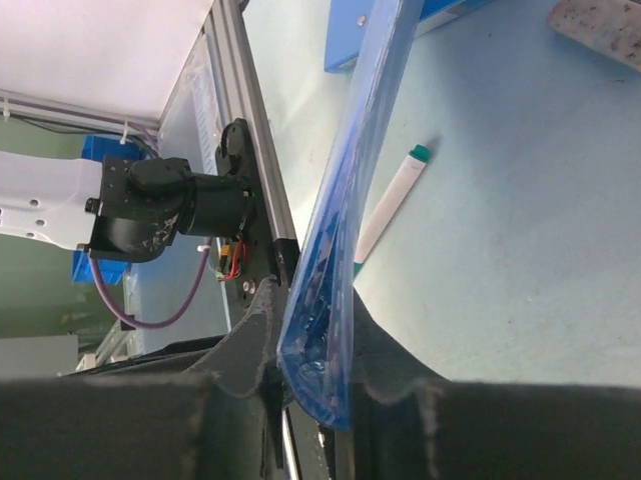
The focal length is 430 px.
the spot at column 93, row 215 vs the spot at column 621, row 61 closest - The spot at column 621, row 61.
the spot at column 583, row 88 depth - 20 centimeters.
point-to-point distance the spot at column 225, row 193–the spot at column 262, row 369 - 35 centimeters.
the spot at column 219, row 291 depth - 50 centimeters.
distance from camera to the spot at column 262, row 369 - 8 centimeters.
viewer distance to the spot at column 214, row 56 - 55 centimeters.
the spot at column 225, row 193 z distance from camera - 41 centimeters.
